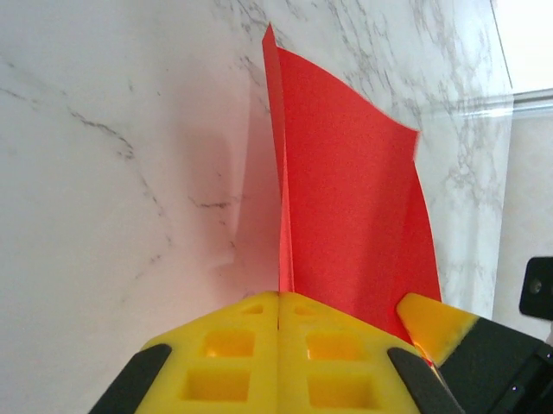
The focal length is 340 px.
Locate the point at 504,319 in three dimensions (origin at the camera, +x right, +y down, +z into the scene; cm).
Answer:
(41.8, 20.9, 61.2)

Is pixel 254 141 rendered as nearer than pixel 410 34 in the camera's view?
Yes

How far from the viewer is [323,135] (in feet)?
0.508

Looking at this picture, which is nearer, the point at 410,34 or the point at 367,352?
the point at 367,352

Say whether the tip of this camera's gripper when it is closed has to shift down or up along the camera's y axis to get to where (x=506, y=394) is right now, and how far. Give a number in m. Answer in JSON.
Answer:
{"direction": "down", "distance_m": 0.065}

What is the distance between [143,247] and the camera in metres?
0.100

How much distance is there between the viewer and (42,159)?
0.262 ft

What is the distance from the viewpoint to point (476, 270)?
0.469m

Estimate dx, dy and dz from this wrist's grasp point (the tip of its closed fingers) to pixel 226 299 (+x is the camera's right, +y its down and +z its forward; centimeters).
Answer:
(-1.9, 0.5, 3.1)

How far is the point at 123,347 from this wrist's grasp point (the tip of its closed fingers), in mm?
46

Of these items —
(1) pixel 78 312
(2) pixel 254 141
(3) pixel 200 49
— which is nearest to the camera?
(1) pixel 78 312

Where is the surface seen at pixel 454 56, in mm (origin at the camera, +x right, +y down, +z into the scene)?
(176, -147, 331)

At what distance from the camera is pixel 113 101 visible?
3.59 inches

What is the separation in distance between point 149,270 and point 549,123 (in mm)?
805

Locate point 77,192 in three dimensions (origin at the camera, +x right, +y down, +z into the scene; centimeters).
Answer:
(-5.1, -0.3, 8.6)

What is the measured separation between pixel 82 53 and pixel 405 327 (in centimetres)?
19.8

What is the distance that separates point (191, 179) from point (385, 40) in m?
0.172

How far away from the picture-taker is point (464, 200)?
0.394 m

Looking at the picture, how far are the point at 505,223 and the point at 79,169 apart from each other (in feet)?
2.452

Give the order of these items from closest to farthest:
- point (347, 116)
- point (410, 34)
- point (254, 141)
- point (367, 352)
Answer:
point (367, 352)
point (254, 141)
point (347, 116)
point (410, 34)

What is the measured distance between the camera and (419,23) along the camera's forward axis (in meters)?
0.256

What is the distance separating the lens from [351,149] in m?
0.165

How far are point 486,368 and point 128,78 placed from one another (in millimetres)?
205

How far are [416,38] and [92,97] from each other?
0.247m

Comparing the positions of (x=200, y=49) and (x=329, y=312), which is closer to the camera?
(x=329, y=312)

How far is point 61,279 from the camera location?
0.084m

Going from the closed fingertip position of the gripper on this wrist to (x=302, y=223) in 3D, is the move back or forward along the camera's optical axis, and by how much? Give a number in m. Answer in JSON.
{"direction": "forward", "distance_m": 0.055}
